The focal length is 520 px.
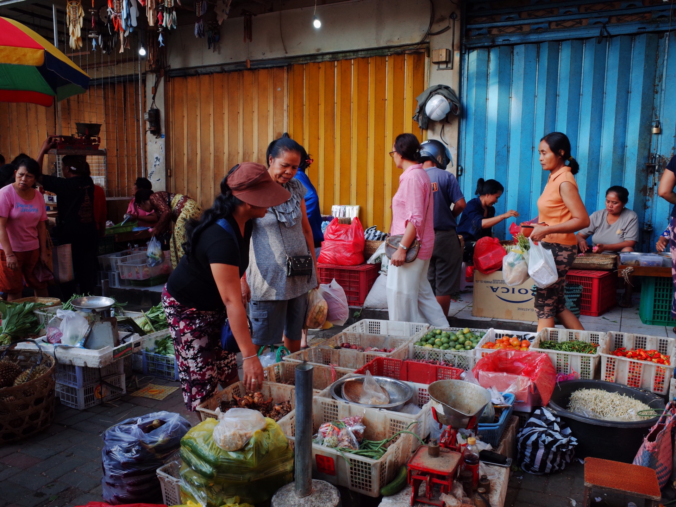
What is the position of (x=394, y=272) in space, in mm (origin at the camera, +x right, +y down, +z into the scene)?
(515, 171, 4707)

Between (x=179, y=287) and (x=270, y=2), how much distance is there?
7411mm

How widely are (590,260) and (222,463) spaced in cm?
530

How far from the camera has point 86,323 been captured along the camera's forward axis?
435 cm

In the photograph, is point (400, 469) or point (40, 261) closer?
point (400, 469)

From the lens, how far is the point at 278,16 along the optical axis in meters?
8.85

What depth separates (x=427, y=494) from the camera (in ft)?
7.75

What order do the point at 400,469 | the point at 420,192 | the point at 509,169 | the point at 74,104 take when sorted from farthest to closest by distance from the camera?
the point at 74,104
the point at 509,169
the point at 420,192
the point at 400,469

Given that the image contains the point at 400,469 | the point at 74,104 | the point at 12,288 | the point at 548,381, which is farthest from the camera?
the point at 74,104

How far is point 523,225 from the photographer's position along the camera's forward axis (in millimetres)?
4770

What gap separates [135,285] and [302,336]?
4.07 meters

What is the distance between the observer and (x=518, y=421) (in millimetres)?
3438

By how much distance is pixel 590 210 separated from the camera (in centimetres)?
707

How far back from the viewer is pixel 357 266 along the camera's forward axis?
22.6ft

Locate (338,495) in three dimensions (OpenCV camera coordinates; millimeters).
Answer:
(4, 1093, 2346)

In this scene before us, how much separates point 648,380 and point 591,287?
102 inches

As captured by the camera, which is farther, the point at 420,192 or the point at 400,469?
the point at 420,192

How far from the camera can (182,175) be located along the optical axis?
33.4 feet

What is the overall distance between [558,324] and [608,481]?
338 cm

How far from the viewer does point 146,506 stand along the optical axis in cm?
234

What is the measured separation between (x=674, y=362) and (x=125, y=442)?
12.1 feet

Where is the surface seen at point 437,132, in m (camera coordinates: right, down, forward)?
(1.49, -1.80, 7.77)
